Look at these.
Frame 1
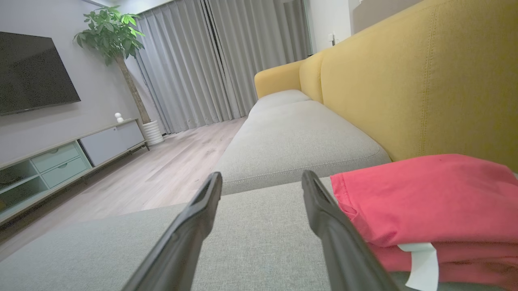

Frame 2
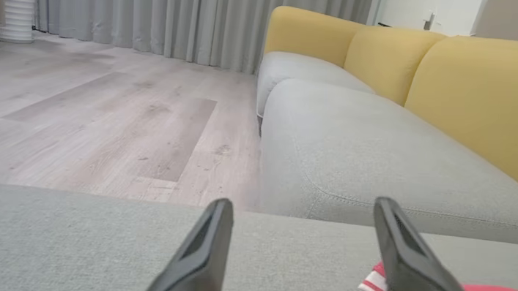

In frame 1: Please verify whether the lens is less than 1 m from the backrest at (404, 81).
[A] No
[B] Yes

[B] Yes

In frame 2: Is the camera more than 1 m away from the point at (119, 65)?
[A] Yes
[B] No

[A] Yes

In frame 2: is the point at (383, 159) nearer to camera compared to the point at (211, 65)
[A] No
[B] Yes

[B] Yes

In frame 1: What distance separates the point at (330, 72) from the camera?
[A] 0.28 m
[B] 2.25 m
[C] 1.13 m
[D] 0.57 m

[C] 1.13 m

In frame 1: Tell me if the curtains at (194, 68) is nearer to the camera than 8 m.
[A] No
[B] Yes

[B] Yes

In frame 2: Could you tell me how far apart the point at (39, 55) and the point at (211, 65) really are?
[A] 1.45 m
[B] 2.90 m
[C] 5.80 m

[A] 1.45 m

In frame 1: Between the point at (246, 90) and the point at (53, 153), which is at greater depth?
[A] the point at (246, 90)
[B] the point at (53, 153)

[A] the point at (246, 90)

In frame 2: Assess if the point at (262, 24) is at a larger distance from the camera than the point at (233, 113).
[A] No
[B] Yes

[B] Yes

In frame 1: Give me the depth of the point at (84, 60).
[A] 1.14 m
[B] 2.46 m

[B] 2.46 m

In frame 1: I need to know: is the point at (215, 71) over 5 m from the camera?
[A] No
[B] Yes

[A] No

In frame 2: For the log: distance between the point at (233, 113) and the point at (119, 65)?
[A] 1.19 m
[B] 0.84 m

[A] 1.19 m

